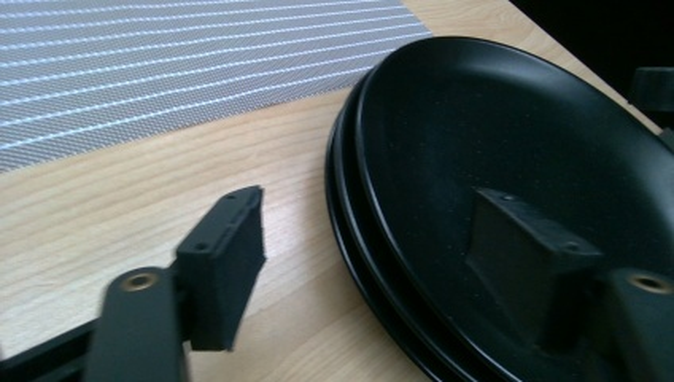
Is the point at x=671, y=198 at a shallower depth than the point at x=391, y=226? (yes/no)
no
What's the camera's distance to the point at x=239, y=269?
0.078 m
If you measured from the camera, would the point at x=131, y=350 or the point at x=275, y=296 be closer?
the point at x=131, y=350
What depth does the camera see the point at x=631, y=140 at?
0.217 m
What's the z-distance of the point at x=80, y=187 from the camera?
0.148 m
